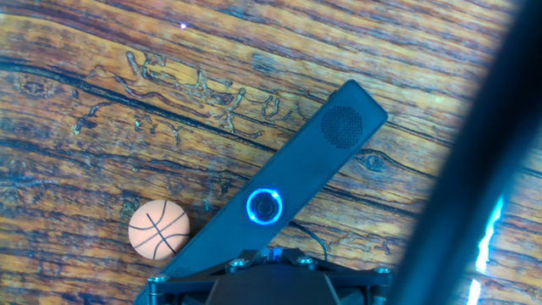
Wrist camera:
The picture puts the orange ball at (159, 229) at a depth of 38cm.
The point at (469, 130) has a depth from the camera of 47cm.
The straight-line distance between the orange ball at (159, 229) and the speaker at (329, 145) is 19cm.
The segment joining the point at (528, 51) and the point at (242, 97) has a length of 36cm.
